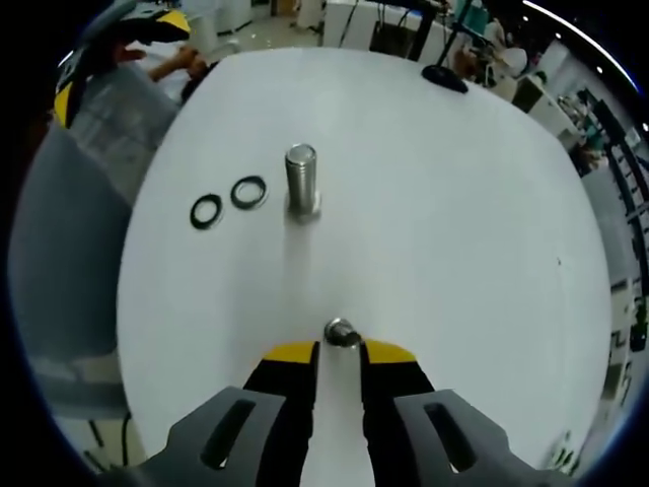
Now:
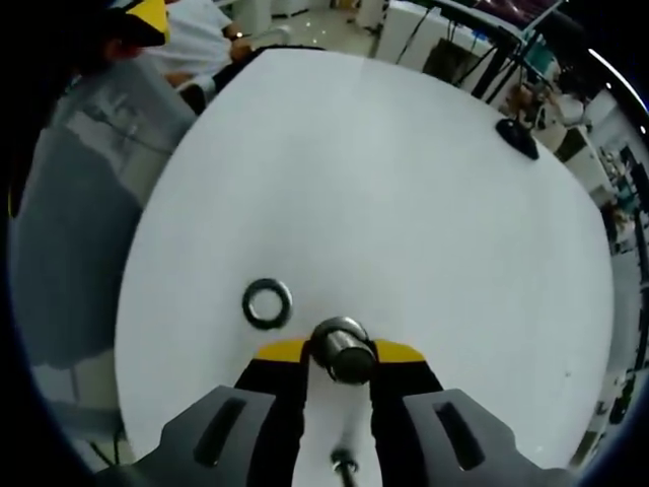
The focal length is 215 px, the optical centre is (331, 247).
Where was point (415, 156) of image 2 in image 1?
[347, 98]
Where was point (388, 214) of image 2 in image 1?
[331, 129]
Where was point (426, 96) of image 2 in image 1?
[355, 64]
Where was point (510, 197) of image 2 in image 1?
[437, 114]
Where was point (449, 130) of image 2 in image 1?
[375, 80]
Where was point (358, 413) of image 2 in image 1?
[341, 268]
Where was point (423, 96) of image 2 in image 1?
[352, 64]
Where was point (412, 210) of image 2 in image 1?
[348, 125]
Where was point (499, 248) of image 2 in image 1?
[431, 143]
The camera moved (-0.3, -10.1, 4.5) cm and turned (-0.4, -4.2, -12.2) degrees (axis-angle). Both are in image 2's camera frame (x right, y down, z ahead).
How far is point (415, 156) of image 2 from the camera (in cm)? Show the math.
Same point in image 1: (347, 98)
Lens distortion: too large to triangulate
Depth by eye: about 18.8 cm
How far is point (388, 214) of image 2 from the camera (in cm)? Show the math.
Same point in image 1: (331, 129)
Lens distortion: too large to triangulate
Depth by eye: about 16.6 cm
